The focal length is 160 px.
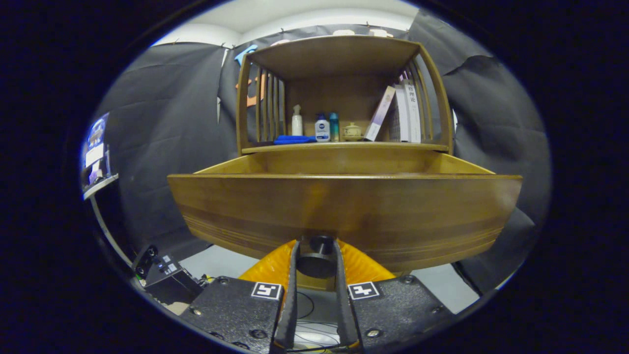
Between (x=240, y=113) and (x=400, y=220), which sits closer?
(x=400, y=220)

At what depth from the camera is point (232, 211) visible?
6.61 inches

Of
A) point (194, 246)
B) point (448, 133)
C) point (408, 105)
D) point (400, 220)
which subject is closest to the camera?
point (400, 220)

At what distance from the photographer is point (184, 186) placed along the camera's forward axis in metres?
0.173

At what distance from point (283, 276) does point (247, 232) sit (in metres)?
0.111

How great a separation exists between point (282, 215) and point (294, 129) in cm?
57.0

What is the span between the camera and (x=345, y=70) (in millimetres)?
515

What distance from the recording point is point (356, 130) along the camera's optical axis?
564 millimetres

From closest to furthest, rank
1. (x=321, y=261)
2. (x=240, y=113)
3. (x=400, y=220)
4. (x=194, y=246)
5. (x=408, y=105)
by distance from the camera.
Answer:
(x=321, y=261) → (x=400, y=220) → (x=240, y=113) → (x=408, y=105) → (x=194, y=246)

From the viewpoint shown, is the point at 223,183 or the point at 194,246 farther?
the point at 194,246

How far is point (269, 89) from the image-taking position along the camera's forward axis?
1.678ft

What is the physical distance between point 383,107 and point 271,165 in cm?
41.4

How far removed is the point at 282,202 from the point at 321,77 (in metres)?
0.727

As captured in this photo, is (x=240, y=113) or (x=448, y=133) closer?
(x=448, y=133)

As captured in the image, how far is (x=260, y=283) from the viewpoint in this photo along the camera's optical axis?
6.6cm

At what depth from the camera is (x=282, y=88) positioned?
61.2cm

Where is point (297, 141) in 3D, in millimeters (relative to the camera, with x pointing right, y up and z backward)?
(-78, 155, -550)

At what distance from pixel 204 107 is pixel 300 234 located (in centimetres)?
131.9

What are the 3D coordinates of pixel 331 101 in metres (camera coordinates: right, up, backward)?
(0.056, 0.401, -0.622)

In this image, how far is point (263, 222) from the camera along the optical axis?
164mm

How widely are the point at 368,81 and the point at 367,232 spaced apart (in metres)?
0.728

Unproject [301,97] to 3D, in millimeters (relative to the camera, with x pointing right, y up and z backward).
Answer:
(-79, 441, -640)

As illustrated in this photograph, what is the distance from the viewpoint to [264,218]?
16.2 cm
